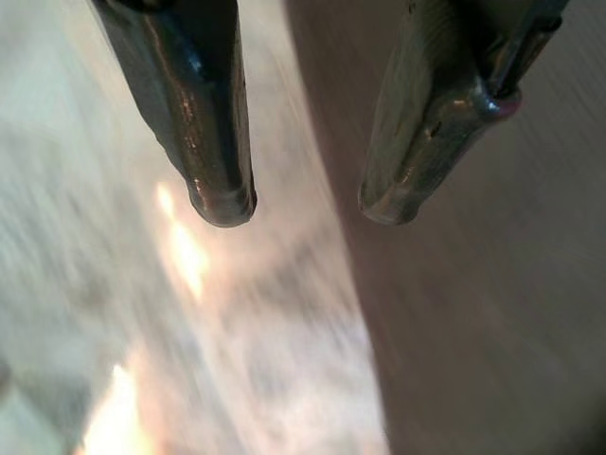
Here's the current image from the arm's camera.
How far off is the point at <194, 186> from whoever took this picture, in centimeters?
7.3cm
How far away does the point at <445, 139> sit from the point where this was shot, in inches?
2.5in
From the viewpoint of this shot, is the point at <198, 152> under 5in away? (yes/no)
yes
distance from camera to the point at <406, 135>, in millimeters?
68mm
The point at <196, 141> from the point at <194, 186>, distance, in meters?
0.014m
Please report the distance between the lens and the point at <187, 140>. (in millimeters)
61mm
